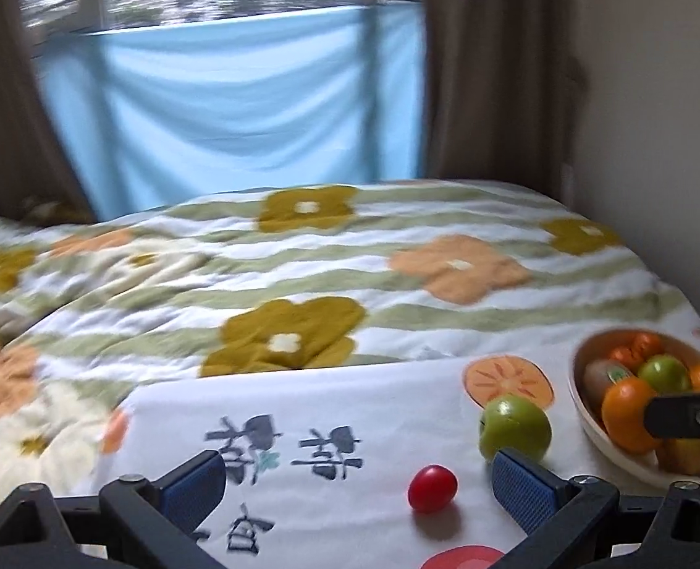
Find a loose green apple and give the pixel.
(515, 428)
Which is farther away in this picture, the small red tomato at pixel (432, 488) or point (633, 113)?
point (633, 113)
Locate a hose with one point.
No hose visible
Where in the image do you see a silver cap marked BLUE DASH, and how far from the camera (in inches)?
Not found
